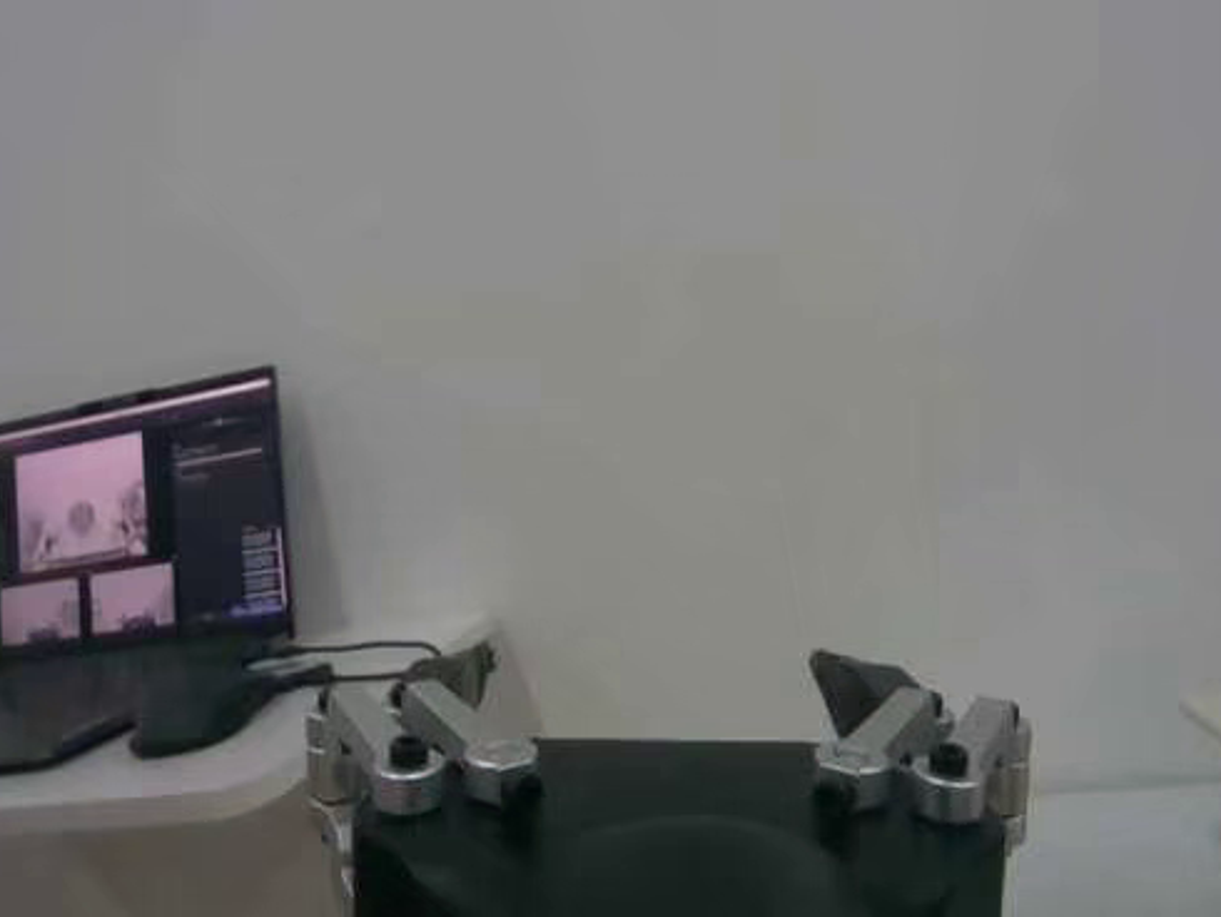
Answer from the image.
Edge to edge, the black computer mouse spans 3.8 in.
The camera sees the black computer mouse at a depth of 19.5 in.
